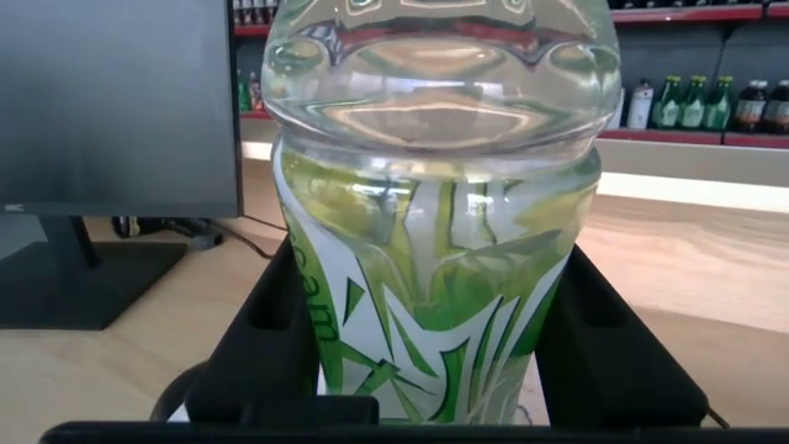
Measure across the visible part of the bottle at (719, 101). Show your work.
Real size ~ 20.4 cm
Endpoints: (714, 131), (725, 76)
Size in pixels = sqrt((725 - 714)**2 + (131 - 76)**2) = 56 px
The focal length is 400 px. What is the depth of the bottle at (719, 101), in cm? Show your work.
Depth = focal length * real size / size in pixels = 400 * 20.4 / 56 = 145.7 cm
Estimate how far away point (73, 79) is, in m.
0.427
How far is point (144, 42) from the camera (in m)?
0.412
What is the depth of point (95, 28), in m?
0.414
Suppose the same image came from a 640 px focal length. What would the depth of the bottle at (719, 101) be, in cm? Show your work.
Depth = focal length * real size / size in pixels = 640 * 20.4 / 56 = 233.1 cm
